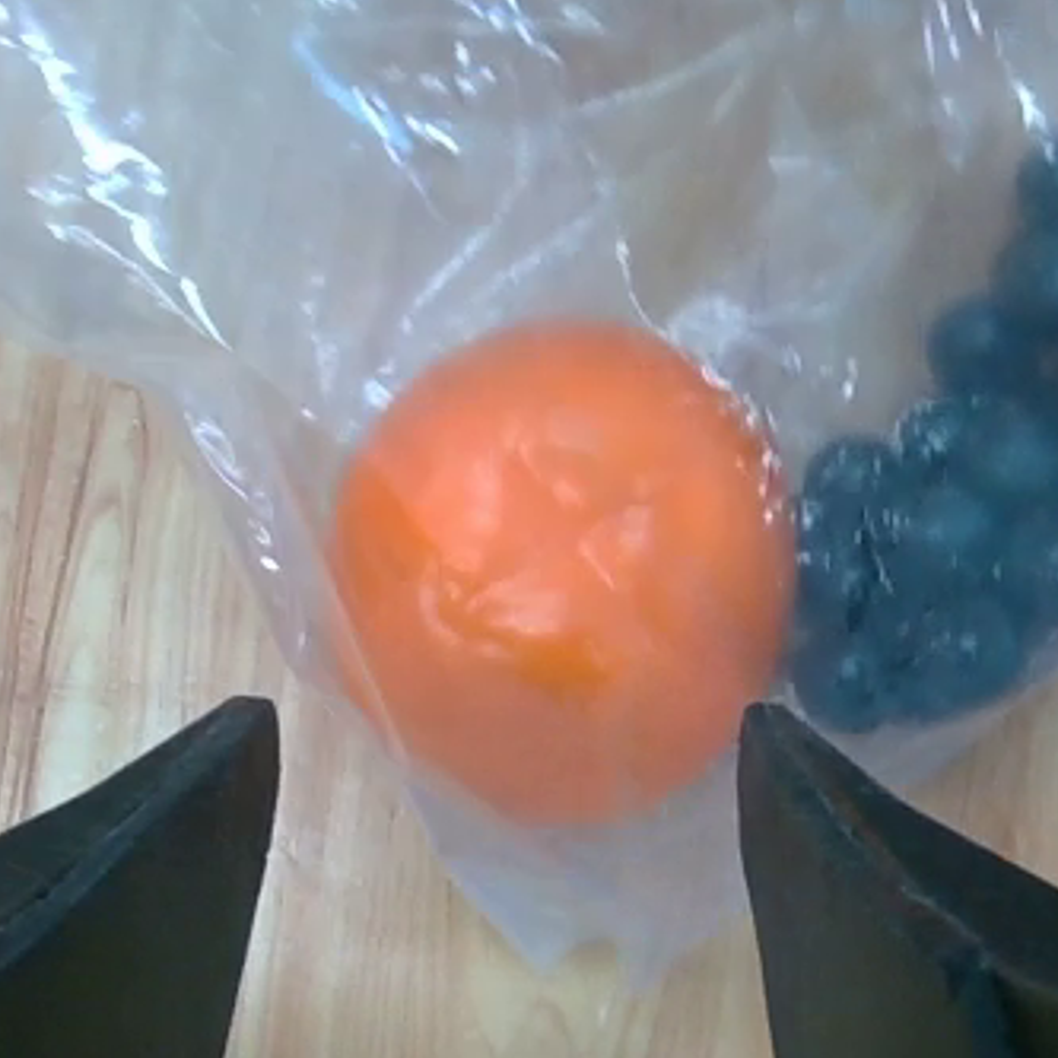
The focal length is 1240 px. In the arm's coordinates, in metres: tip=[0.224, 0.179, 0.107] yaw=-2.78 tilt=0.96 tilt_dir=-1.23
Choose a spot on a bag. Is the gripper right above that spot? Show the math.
Bag: pixel (697, 271)
Spot straight below the gripper: (508, 726)
Offset right in the picture ≈ 0.037 m
Offset up in the picture ≈ 0.091 m
Picture right, in the arm's axes = (cos(yaw), sin(yaw)) = (cos(-2.78), sin(-2.78)) = (-0.935, -0.354)
Picture up, in the arm's axes = (-sin(yaw), cos(yaw)) = (0.354, -0.935)
Move = offset right * picture right + offset up * picture up = 0.037 * (-0.935, -0.354) + 0.091 * (0.354, -0.935) = (-0.002, -0.098) m
Goal = tip + move = (0.224, 0.179) + (-0.002, -0.098) = (0.222, 0.081) m
Length of the move = sqrt((-0.002)^2 + (-0.098)^2) = 0.098 m
Lined up (within 0.02 m)? 0.098 >= 0.02, so no
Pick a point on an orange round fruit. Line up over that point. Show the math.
Orange round fruit: pixel (560, 548)
Spot straight below the gripper: (508, 726)
Offset right in the picture ≈ 0.008 m
Offset up in the picture ≈ 0.027 m
Picture right, in the arm's axes = (cos(yaw), sin(yaw)) = (cos(-2.78), sin(-2.78)) = (-0.935, -0.354)
Picture up, in the arm's axes = (-sin(yaw), cos(yaw)) = (0.354, -0.935)
Move = offset right * picture right + offset up * picture up = 0.008 * (-0.935, -0.354) + 0.027 * (0.354, -0.935) = (0.002, -0.028) m
Goal = tip + move = (0.224, 0.179) + (0.002, -0.028) = (0.226, 0.151) m
Length of the move = sqrt(0.002^2 + (-0.028)^2) = 0.028 m
Lined up before the move (within 0.02 m)? 0.028 >= 0.02, so no
